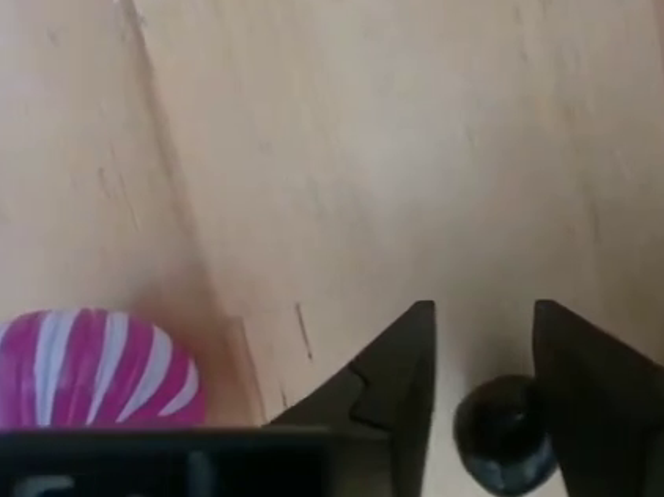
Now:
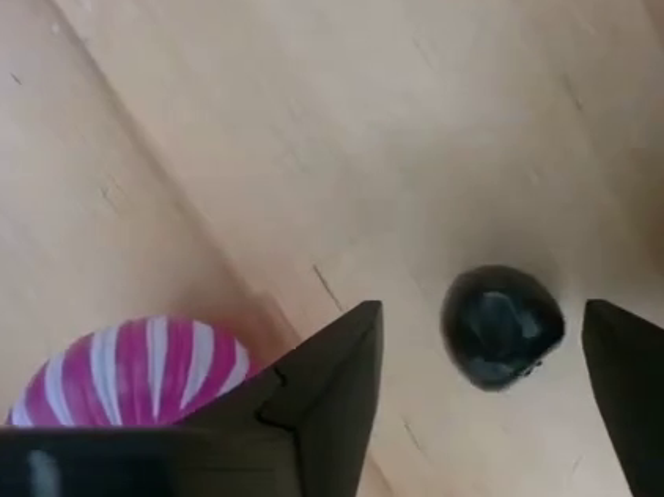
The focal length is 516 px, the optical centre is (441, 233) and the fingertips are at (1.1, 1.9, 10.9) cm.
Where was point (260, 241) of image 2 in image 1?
[250, 266]
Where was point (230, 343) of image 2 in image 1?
[185, 362]
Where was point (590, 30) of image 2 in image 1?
[626, 172]
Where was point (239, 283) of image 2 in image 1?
[213, 302]
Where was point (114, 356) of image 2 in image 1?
[65, 342]
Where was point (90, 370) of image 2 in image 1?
[34, 351]
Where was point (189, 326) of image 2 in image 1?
[150, 331]
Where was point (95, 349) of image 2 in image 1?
[45, 329]
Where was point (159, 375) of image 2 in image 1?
[108, 376]
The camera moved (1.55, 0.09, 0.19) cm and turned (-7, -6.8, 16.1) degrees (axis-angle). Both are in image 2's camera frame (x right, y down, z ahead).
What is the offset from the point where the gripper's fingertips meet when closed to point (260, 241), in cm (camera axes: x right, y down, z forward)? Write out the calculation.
Same point in image 1: (250, 266)
Lens distortion: small
Corrected for the turn = (250, 266) rotated by (7, 6.8, -16.1) degrees = (324, 245)
Disparity in x = 324 - 260 = 64 px
Pixels from centre = 324 - 441 = -117 px
Depth = (focal length * move right - pixels from centre * move ahead) / disparity = (516 * 1.55 - (-117) * 0.19) / 64 = (799.8 - (-22.23)) / 64 = 822.03 / 64 = 12.8 cm
Right of the camera = (x - centre x) * depth / focal length = (260 - 441) * 12.8 / 516 = -4.5 cm
Down from the camera = (y - centre y) * depth / focal length = (241 - 233) * 12.8 / 516 = 0.2 cm
From the fingertips = (right, down, depth) - fingertips = (-4.5, 0.2, 12.8) - (1.1, 1.9, 10.9) = (-5.6, -1.7, 1.9) cm
Between the fingers? no
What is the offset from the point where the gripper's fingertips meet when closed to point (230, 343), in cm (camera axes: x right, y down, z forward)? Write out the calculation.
Same point in image 1: (185, 362)
Lens distortion: small
Corrected for the turn = (185, 362) rotated by (7, 6.8, -16.1) degrees = (296, 346)
Disparity in x = 296 - 230 = 66 px
Pixels from centre = 296 - 441 = -145 px
Depth = (focal length * move right - pixels from centre * move ahead) / disparity = (516 * 1.55 - (-145) * 0.19) / 66 = (799.8 - (-27.55)) / 66 = 827.35 / 66 = 12.5 cm
Right of the camera = (x - centre x) * depth / focal length = (230 - 441) * 12.5 / 516 = -5.1 cm
Down from the camera = (y - centre y) * depth / focal length = (343 - 233) * 12.5 / 516 = 2.7 cm
From the fingertips = (right, down, depth) - fingertips = (-5.1, 2.7, 12.5) - (1.1, 1.9, 10.9) = (-6.2, 0.8, 1.6) cm
Between the fingers? no
